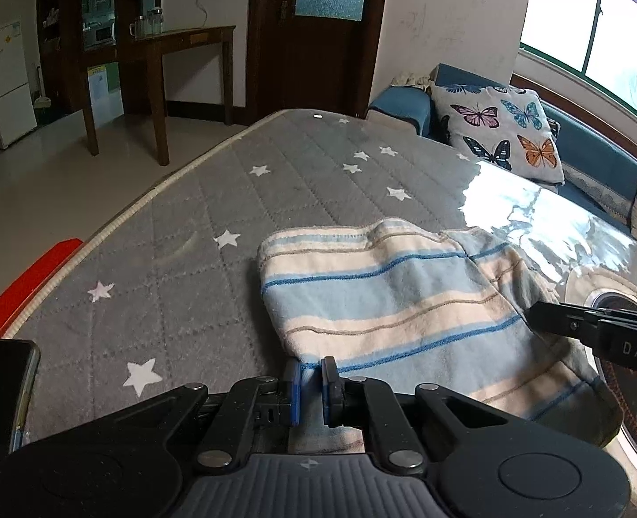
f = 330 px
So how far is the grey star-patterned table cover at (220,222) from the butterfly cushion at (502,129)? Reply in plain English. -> Just about 55.3 inches.
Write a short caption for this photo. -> Gripper at a folded striped cloth
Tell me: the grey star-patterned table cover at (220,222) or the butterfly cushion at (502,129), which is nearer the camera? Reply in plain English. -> The nearer one is the grey star-patterned table cover.
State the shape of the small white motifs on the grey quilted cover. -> Five-pointed stars
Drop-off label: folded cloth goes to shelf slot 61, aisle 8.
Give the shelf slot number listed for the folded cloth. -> The folded cloth goes to shelf slot 61.
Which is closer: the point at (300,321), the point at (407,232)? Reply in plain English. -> Should be the point at (300,321).
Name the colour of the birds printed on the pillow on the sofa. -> The pillow is printed with butterflies, not birds, in colours including orange, blue and pink.
